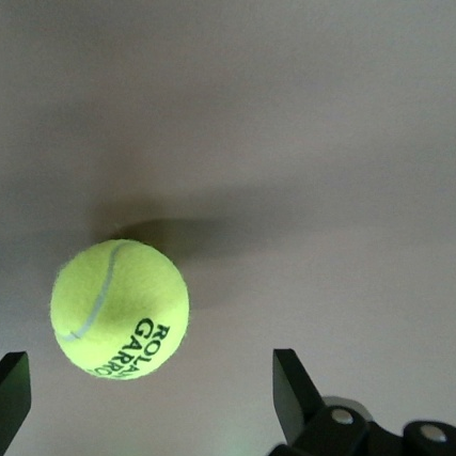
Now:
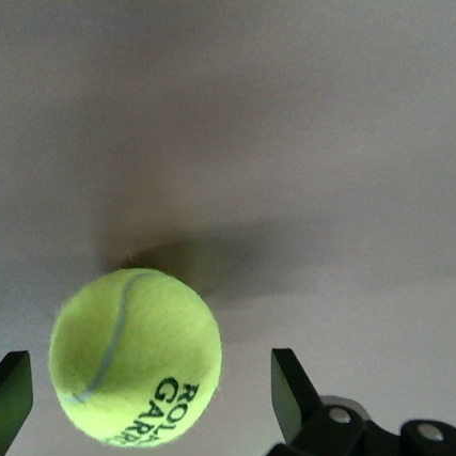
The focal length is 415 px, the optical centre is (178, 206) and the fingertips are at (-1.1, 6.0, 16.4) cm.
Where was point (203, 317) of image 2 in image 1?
[174, 276]
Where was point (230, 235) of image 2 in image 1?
[205, 211]
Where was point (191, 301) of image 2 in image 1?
[165, 263]
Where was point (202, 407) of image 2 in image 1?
[172, 347]
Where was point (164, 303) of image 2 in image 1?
[144, 263]
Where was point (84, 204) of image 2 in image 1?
[81, 186]
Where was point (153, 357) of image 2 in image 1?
[134, 302]
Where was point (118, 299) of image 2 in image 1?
[107, 259]
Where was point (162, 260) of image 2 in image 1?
[143, 234]
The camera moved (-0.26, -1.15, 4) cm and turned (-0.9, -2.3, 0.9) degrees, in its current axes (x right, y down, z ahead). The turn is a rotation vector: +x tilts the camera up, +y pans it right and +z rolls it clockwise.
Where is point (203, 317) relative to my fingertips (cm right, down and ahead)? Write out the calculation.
In image 1: (174, 276)
Lens distortion: small
With the camera's turn undone = (174, 276) rotated by (0.9, 2.3, -0.9) degrees = (192, 269)
Shift in y = 269 - 317 = -48 px
Pixels from centre = 269 - 206 = 63 px
Depth = (focal length · move down - pixels from centre · move ahead) / shift = (415 · (-1.15) - 63 · 4) / (-48) = (-477.25 - 252) / (-48) = -729.25 / (-48) = 15.2 cm
Right of the camera = (x - centre x) · depth / focal length = (203 - 178) · 15.2 / 415 = 0.9 cm
Down from the camera = (y - centre y) · depth / focal length = (317 - 206) · 15.2 / 415 = 4.1 cm
From the fingertips = (right, down, depth) - fingertips = (0.9, 4.1, 15.2) - (-1.1, 6.0, 16.4) = (2.0, -1.9, -1.2) cm
Between the fingers? no
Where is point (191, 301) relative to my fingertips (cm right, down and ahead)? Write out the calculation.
In image 1: (165, 263)
Lens distortion: small
With the camera's turn undone = (165, 263) rotated by (0.9, 2.3, -0.9) degrees = (183, 256)
Shift in y = 256 - 301 = -45 px
Pixels from centre = 256 - 206 = 50 px
Depth = (focal length · move down - pixels from centre · move ahead) / shift = (415 · (-1.15) - 50 · 4) / (-45) = (-477.25 - 200) / (-45) = -677.25 / (-45) = 15.1 cm
Right of the camera = (x - centre x) · depth / focal length = (191 - 178) · 15.1 / 415 = 0.5 cm
Down from the camera = (y - centre y) · depth / focal length = (301 - 206) · 15.1 / 415 = 3.5 cm
From the fingertips = (right, down, depth) - fingertips = (0.5, 3.5, 15.1) - (-1.1, 6.0, 16.4) = (1.6, -2.5, -1.3) cm
Between the fingers? no
